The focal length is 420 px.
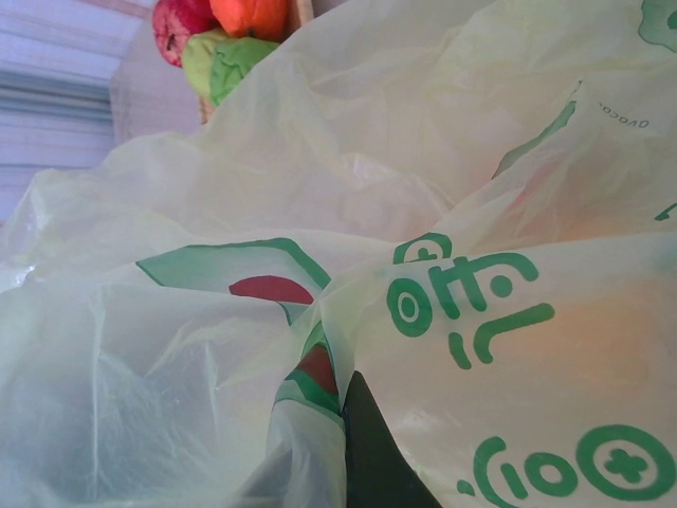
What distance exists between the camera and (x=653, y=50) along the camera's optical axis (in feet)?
0.601

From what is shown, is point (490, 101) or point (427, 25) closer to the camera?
point (490, 101)

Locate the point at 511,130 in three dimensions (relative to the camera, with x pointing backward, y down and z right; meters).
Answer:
(-0.224, -0.065, 0.095)

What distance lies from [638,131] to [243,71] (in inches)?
9.79

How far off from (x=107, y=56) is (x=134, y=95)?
9.8cm

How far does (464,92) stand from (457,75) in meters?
0.012

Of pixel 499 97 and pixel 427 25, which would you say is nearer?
pixel 499 97

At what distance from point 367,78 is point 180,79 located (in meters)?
0.374

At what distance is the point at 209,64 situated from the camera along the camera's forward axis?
35.2cm

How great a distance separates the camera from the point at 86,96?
31.77 inches

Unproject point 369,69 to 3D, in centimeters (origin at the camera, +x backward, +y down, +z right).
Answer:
(-27.5, -12.0, 2.2)

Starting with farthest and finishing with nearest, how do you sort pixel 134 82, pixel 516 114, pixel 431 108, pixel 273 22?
pixel 134 82 → pixel 273 22 → pixel 431 108 → pixel 516 114

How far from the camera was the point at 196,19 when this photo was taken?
1.207ft

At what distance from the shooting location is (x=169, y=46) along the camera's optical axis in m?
0.388

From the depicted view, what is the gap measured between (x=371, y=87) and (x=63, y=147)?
743mm

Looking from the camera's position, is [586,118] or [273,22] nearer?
[586,118]

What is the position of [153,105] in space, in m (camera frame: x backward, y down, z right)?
(-0.631, -0.223, -0.277)

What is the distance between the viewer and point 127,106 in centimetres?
72.8

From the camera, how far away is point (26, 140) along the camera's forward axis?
74.4cm

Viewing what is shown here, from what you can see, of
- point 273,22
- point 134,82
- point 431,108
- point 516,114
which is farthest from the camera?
point 134,82

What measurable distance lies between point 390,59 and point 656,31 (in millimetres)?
140

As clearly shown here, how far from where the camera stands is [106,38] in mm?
670

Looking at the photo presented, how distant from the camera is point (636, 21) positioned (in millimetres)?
185
